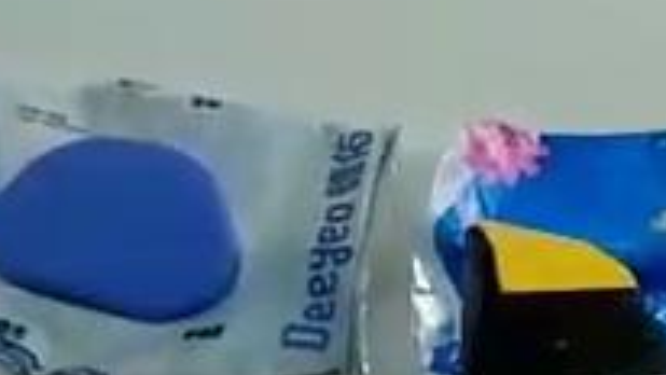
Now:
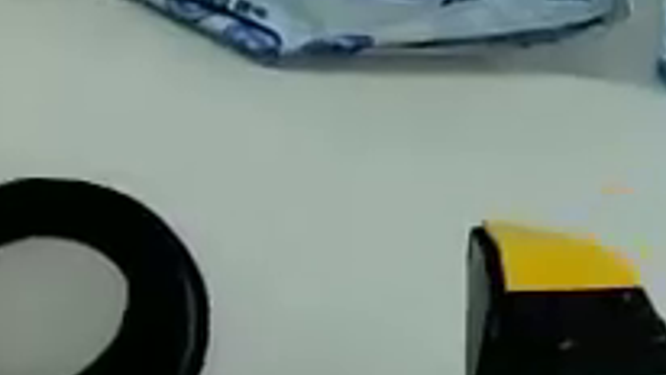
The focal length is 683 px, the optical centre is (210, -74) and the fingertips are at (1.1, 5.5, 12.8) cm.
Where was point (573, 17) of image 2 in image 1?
[309, 369]
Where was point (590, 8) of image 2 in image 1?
[325, 360]
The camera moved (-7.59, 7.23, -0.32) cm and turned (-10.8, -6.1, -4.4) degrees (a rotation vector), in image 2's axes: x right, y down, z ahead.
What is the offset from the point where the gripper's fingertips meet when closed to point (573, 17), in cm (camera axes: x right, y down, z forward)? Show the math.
In image 1: (309, 369)
Lens distortion: too large to triangulate
Depth ≈ 19.3 cm
Right of the camera ≈ 11.5 cm
Down from the camera ≈ 2.9 cm
From the fingertips = (right, down, depth) − fingertips = (11.5, 2.9, 19.3) − (1.1, 5.5, 12.8) = (10.4, -2.6, 6.5) cm
Between the fingers? no
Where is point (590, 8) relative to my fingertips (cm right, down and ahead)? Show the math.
In image 1: (325, 360)
Lens distortion: too large to triangulate
Depth ≈ 19.2 cm
Right of the camera ≈ 12.1 cm
Down from the camera ≈ 2.6 cm
From the fingertips = (right, down, depth) − fingertips = (12.1, 2.6, 19.2) − (1.1, 5.5, 12.8) = (11.0, -2.9, 6.4) cm
Between the fingers? no
